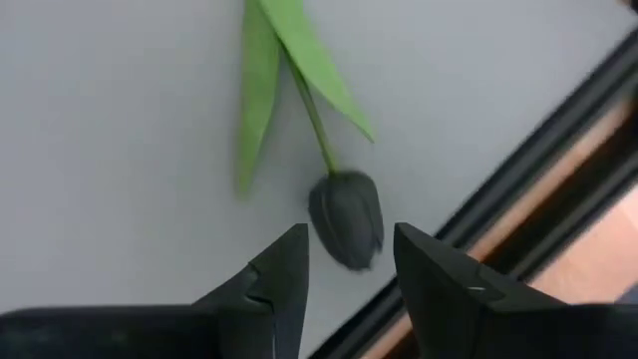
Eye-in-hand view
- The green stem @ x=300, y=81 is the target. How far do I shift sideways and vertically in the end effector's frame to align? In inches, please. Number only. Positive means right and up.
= -0.8, 1.9
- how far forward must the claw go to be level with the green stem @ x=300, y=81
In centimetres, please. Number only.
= 4.9
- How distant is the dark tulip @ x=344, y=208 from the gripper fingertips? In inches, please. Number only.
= 1.3
